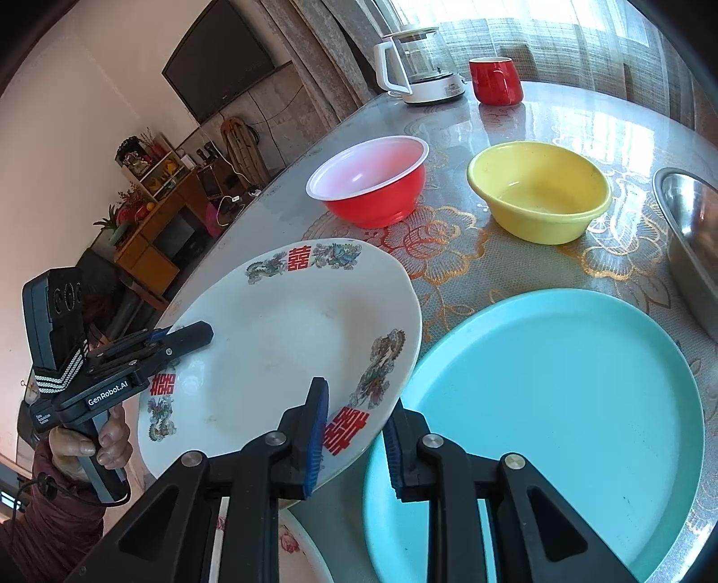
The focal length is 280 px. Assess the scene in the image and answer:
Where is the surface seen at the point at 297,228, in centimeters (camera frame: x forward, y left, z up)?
(30.5, 6.5, 9.8)

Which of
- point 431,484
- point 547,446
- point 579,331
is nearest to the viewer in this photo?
point 431,484

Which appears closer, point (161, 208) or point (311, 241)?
point (311, 241)

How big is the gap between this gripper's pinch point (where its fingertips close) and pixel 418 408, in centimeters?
3.8

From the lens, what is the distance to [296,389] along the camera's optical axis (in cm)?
15.5

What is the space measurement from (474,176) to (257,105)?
1620mm

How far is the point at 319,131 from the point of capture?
1.212m

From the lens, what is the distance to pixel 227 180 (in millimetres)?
1800

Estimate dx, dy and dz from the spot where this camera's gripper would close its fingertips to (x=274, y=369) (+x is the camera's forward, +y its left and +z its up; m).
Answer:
(0.040, 0.052, 0.001)

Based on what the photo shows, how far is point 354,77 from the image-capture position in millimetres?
677

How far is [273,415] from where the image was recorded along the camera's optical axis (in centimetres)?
14.9

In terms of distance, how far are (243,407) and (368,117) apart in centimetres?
58.1

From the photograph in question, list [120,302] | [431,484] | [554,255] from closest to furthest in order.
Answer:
1. [431,484]
2. [554,255]
3. [120,302]

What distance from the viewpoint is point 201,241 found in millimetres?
2533

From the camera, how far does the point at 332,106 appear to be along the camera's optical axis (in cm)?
94.2

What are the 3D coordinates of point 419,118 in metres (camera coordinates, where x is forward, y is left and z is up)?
(0.381, -0.114, 0.339)

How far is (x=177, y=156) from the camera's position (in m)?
2.086

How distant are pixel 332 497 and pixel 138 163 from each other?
3.249 meters

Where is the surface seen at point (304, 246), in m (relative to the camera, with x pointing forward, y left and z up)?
(0.193, 0.035, 0.049)

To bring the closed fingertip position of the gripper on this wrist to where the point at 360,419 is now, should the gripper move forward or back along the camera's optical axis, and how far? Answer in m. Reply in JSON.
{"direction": "back", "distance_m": 0.028}

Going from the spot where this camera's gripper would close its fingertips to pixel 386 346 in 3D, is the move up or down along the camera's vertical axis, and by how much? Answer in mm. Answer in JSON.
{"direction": "up", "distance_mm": 22}

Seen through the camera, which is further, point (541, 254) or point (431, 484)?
point (541, 254)

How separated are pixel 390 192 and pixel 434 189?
0.079m

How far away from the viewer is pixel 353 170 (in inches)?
10.21

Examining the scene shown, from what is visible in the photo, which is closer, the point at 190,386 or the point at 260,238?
the point at 190,386

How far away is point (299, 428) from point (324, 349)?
0.082 meters

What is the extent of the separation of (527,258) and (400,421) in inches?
6.02
